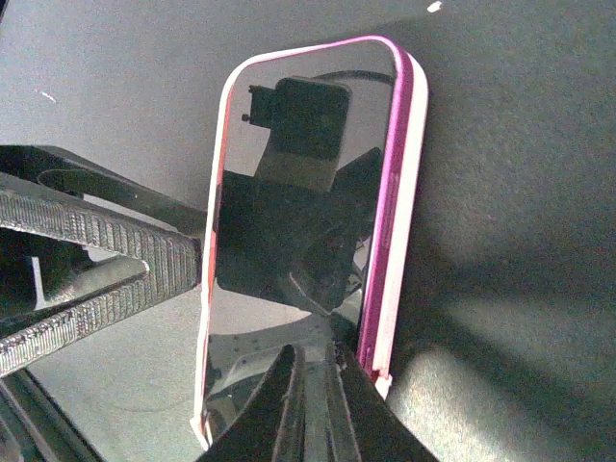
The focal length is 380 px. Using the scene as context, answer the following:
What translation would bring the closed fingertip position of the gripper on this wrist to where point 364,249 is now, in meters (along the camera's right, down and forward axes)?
(0.013, -0.029, 0.002)

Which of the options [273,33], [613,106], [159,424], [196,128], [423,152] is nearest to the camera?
[613,106]

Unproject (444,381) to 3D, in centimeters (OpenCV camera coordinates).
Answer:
(3.9, 4.2, 10.5)

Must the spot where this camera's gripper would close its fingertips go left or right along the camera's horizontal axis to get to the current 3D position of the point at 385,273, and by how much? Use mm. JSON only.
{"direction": "right", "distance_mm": 18}

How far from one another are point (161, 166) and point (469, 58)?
0.144m

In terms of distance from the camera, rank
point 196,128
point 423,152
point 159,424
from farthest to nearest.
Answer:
point 159,424 → point 196,128 → point 423,152

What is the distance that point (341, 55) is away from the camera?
10.8cm

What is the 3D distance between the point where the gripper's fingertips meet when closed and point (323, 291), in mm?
19

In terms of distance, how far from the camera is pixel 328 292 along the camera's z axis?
10.3 cm

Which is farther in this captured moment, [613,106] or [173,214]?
[173,214]

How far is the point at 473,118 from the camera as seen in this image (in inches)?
3.88

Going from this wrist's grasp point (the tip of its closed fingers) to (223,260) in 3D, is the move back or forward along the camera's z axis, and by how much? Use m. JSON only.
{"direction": "forward", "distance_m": 0.027}

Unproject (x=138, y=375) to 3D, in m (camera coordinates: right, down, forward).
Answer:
(-0.090, 0.078, 0.203)

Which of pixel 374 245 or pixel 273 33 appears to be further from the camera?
pixel 273 33

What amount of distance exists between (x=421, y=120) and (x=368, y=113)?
1.4 cm

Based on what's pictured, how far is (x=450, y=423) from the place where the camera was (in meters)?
0.104

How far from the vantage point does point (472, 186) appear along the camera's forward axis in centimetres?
9.9

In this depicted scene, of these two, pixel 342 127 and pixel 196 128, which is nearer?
pixel 342 127

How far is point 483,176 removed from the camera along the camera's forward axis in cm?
9.7

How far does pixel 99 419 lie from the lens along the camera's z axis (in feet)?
0.761

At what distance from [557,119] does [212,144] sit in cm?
12.4

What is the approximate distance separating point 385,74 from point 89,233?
0.091 meters

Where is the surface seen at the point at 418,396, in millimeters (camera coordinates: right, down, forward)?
(33, 48, 109)

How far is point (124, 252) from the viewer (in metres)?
0.107

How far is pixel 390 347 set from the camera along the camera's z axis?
11.0 cm

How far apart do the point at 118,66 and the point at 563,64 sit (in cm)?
21.1

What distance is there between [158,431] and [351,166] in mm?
175
